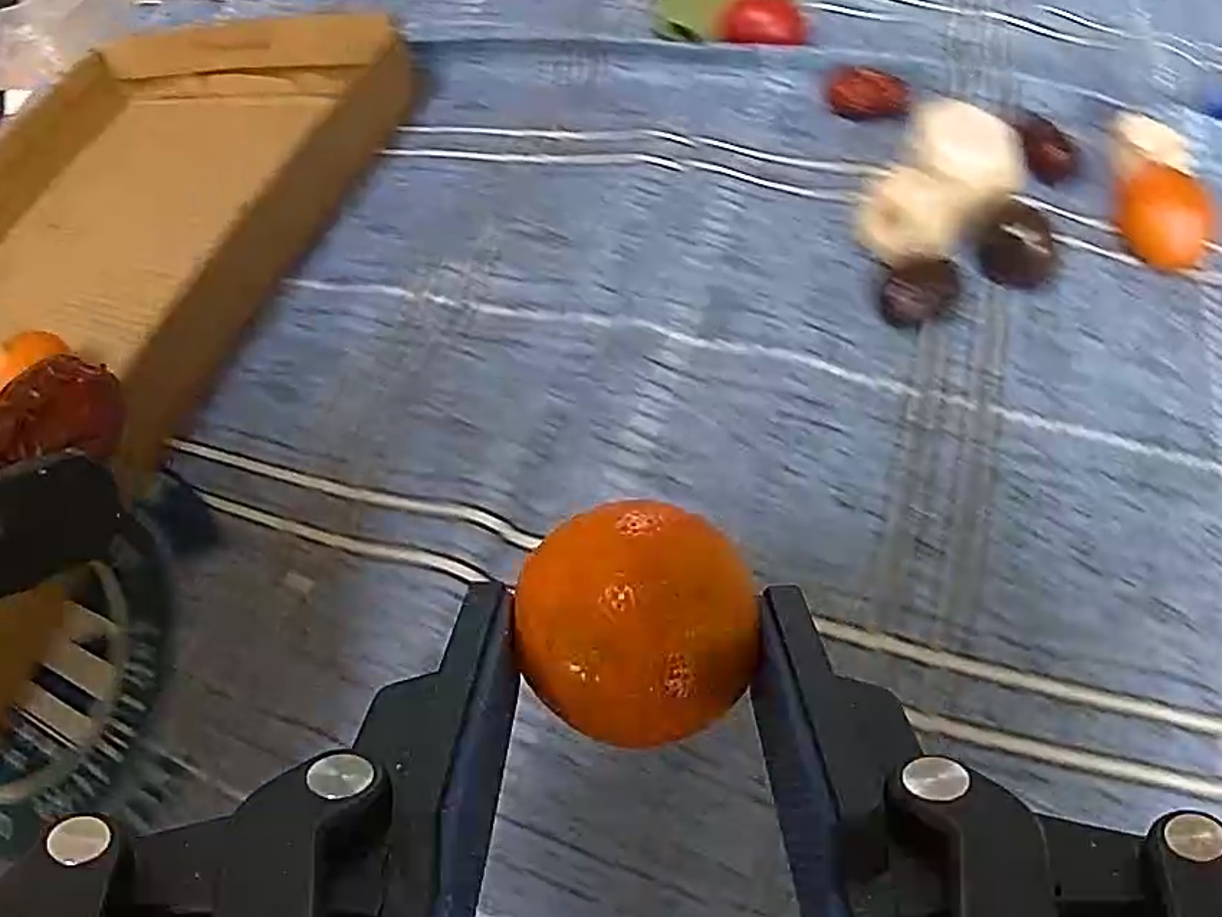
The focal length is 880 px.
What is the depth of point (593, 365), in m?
0.243
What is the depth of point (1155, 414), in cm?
20.5
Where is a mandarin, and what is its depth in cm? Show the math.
Position in the image: (640, 624)
Opposite edges: (631, 500), (642, 748)
Size in the image = √((642 - 631)² + (748 - 500)²) = 248 px
True size ≈ 3.2 cm
Depth = focal length × true size / size in the image = 880 × 3.2 / 248 = 11.4 cm
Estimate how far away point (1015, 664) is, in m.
0.173
